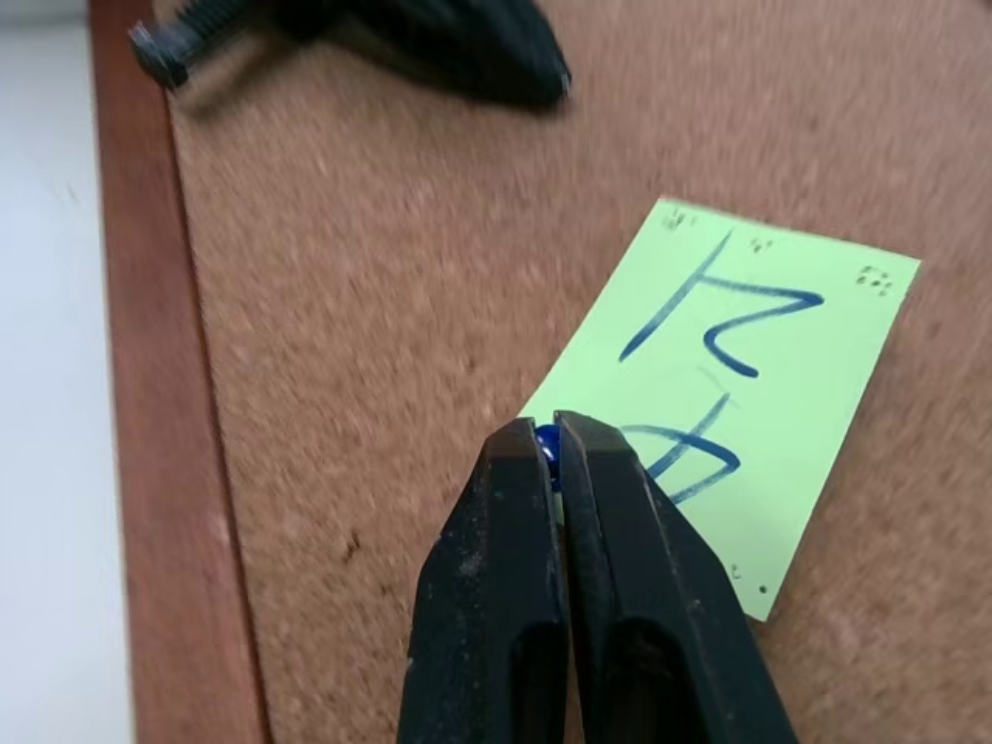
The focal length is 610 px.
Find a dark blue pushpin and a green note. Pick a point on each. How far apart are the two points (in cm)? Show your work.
Dark blue pushpin: at (549, 437), depth ≈ 9.5 cm
Green note: at (729, 341), depth ≈ 11.8 cm
Offset in the image plane ≈ 4.0 cm
Depth offset = 11.8 − 9.5 = 2.3 cm
Straight-line distance = √(offset in the image plane² + depth offset²) = √(4.0² + 2.3²) = 4.6 cm
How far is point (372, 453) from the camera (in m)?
0.113
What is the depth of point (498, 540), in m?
0.068
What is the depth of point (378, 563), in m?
0.103
